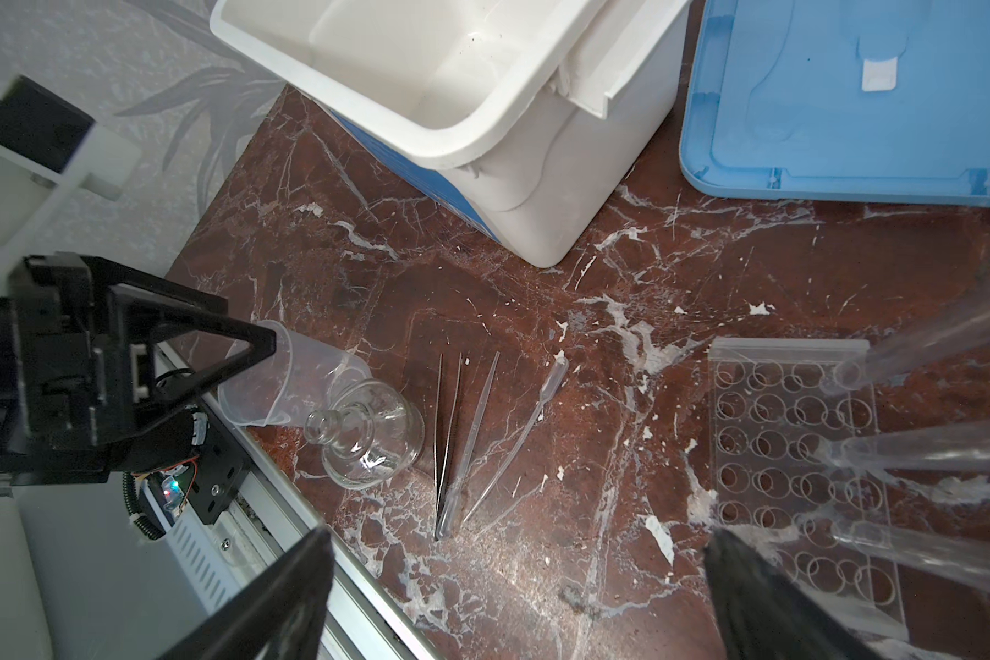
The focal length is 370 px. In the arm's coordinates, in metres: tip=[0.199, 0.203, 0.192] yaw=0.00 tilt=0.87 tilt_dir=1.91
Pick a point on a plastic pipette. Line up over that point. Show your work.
Plastic pipette: pixel (548, 390)
Spot straight below the gripper: (610, 499)
Gap right in the picture ≈ -0.041 m
Gap up in the picture ≈ 0.073 m
Picture right, in the arm's axes = (cos(yaw), sin(yaw)) = (cos(0.00), sin(0.00)) = (1.000, 0.000)
Picture up, in the arm's axes = (-sin(yaw), cos(yaw)) = (0.000, 1.000)
Move = gap right × picture right + gap up × picture up = -0.041 × (1.000, 0.000) + 0.073 × (0.000, 1.000) = (-0.041, 0.073) m
Target = tip + move = (0.199, 0.203) + (-0.041, 0.073) = (0.158, 0.276) m
Length of the move = √((-0.041)² + 0.073²) = 0.084 m
Lined up to begin with (within 0.02 m)? 0.084 ≥ 0.02, so no
